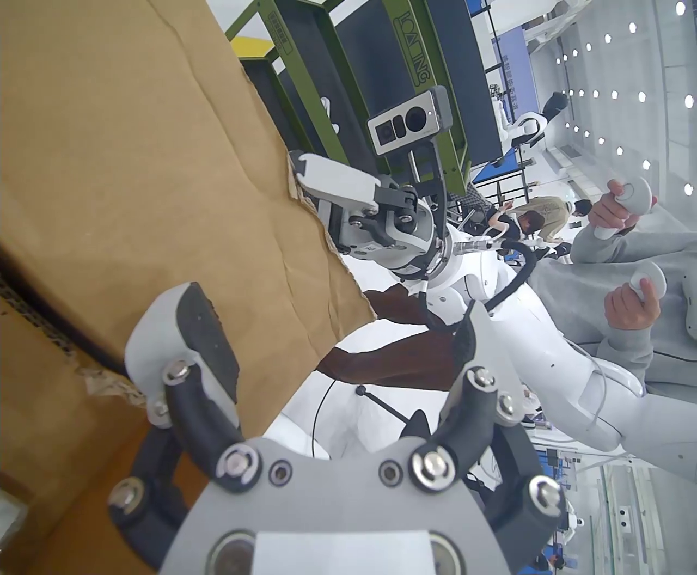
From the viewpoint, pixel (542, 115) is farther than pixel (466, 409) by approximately 2.34 m.
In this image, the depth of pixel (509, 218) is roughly 2.54 m.
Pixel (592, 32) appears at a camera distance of 3.55 m.
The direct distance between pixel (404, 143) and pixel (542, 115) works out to 3.35 m.
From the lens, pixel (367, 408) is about 1.47 m away.
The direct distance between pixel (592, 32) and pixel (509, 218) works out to 4.37 m.
